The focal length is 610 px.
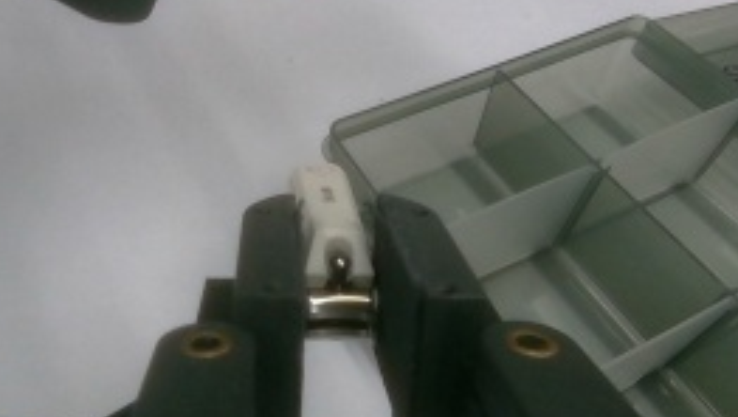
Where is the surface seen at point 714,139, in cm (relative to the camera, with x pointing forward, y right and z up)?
(22.0, 11.3, 2.3)

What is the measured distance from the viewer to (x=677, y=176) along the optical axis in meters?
0.23

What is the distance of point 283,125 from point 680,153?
138 millimetres

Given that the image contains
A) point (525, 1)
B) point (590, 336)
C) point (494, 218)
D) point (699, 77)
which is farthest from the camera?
point (525, 1)

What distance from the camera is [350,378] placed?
0.18 m

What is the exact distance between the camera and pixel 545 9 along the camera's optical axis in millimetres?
303

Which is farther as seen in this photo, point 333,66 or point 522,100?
point 333,66

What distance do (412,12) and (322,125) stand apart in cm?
8.5

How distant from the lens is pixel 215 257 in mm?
203

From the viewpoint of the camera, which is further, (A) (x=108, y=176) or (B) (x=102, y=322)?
(A) (x=108, y=176)

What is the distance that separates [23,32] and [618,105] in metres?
0.26

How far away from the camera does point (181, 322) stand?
0.614 ft

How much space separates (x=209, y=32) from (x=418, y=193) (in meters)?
0.13

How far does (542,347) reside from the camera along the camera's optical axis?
7.0cm

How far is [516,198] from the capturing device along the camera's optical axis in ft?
0.58

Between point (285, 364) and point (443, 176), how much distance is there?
164mm

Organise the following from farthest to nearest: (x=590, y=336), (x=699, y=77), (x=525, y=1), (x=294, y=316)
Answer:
1. (x=525, y=1)
2. (x=699, y=77)
3. (x=590, y=336)
4. (x=294, y=316)

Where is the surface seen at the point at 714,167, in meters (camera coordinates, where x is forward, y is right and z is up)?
(0.233, 0.120, 0.014)

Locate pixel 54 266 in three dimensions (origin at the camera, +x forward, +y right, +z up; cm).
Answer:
(19.4, -10.6, -2.0)

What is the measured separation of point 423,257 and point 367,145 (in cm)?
12.3

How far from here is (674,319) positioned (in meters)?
0.18

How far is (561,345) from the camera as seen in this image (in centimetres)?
7.0
